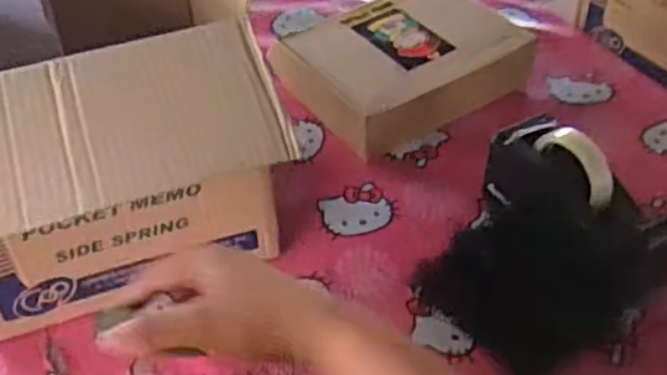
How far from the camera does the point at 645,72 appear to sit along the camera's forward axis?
0.974 meters

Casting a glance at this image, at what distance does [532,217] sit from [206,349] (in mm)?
445

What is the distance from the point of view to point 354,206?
82.8cm

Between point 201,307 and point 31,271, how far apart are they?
334mm

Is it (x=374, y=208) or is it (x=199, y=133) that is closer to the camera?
(x=199, y=133)

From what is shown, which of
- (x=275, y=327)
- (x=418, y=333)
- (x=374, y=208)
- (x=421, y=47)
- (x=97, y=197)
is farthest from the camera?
(x=421, y=47)

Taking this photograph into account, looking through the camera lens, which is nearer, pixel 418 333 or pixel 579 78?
pixel 418 333

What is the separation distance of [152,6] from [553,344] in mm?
566

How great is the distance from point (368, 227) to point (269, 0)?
0.508 meters

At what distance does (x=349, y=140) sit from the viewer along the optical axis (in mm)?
882

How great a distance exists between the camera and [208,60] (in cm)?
54.4

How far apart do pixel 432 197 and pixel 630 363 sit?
26.5 cm

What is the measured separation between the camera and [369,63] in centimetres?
91.3

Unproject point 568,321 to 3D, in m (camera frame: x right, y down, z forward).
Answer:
(0.226, 0.129, 0.708)

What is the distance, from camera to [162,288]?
1.449 ft

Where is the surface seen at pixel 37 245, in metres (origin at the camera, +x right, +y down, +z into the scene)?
(-0.271, 0.053, 0.653)

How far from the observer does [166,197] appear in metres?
0.668

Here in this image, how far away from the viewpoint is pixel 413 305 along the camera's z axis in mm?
724

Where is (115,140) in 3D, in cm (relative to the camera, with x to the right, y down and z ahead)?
(-15.2, -3.3, 50.2)

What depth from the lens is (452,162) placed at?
0.869 m

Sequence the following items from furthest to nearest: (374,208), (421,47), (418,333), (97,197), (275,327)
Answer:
(421,47) > (374,208) > (418,333) > (97,197) > (275,327)

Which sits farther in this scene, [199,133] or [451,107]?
[451,107]

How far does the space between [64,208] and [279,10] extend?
71.5 centimetres
